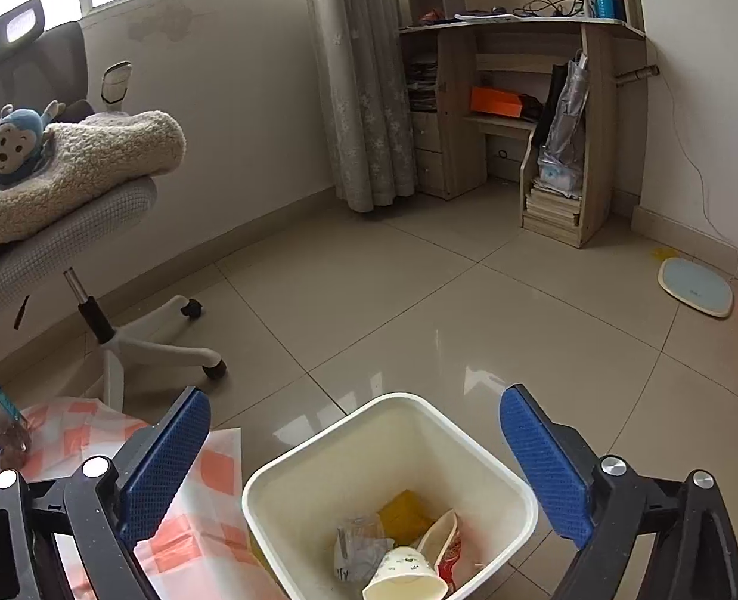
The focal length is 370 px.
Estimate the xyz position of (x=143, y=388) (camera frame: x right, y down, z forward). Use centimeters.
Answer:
(-59.3, 23.9, 82.4)

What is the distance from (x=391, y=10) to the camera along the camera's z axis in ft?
3.384

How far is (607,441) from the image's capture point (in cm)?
54.3

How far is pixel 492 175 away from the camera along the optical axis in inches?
63.69

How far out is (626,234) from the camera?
1066mm

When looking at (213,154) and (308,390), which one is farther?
(213,154)

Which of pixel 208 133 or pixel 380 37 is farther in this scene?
pixel 208 133

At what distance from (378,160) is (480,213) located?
1.421 ft

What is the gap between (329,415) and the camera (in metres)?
0.718

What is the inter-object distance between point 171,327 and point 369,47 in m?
1.137

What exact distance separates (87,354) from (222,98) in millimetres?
1035

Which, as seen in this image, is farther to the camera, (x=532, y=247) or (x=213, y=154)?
(x=213, y=154)

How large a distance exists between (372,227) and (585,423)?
1.006 m

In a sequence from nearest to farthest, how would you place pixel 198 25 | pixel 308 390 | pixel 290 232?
pixel 308 390
pixel 198 25
pixel 290 232

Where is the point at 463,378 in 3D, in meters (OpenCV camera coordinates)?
(0.199, 0.165, 0.745)

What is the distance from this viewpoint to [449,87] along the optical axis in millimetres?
1229

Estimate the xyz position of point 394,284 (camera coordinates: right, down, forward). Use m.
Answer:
(0.074, -0.045, 1.049)

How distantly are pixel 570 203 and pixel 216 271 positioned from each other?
1247 millimetres

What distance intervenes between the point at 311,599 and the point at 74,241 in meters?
0.582

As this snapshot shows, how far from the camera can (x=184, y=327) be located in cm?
103.2

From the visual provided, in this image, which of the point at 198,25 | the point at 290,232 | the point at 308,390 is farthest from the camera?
the point at 290,232

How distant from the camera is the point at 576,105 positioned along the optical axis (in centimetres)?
77.6

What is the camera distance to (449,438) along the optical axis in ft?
1.180
